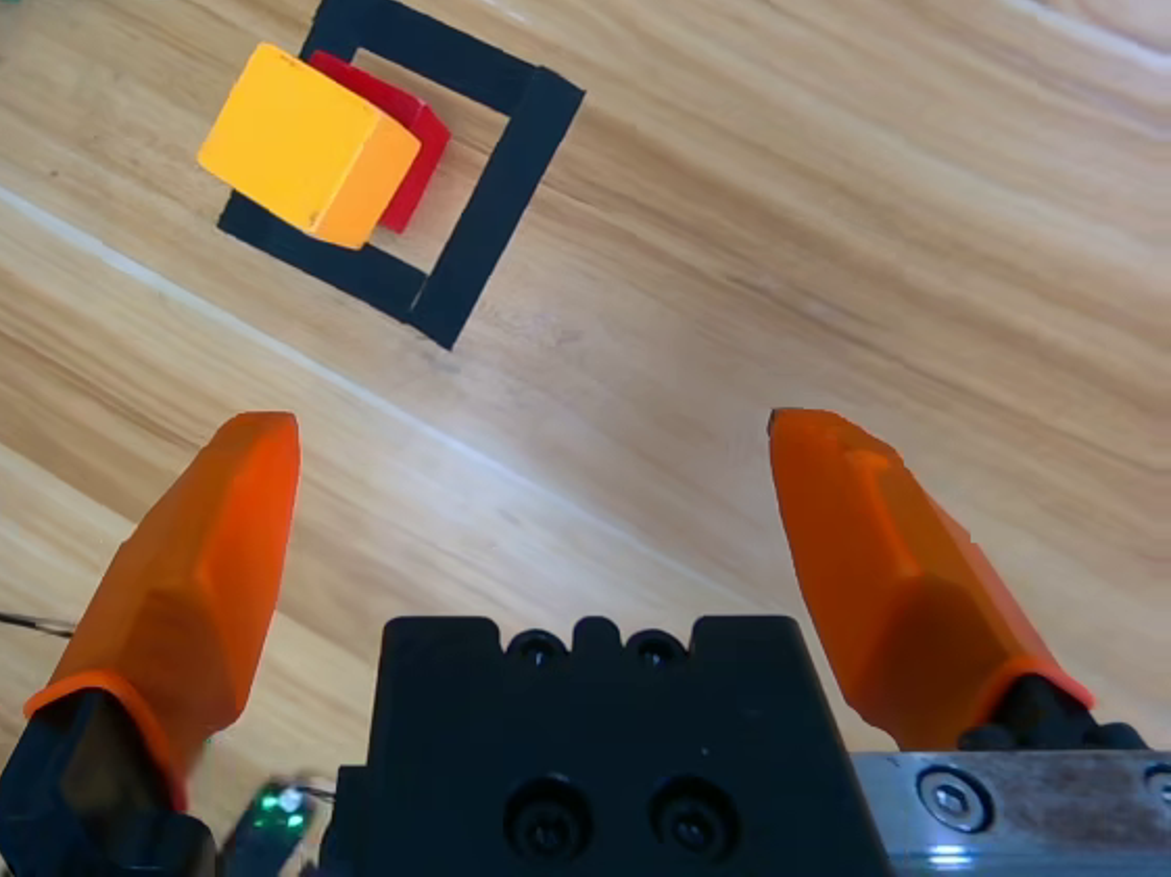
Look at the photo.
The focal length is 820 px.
Check which of the tape square and the yellow cube is farther from the camera. Answer: The more distant is the tape square.
Width of the yellow cube please. Answer: I'd put it at 5.3 centimeters.
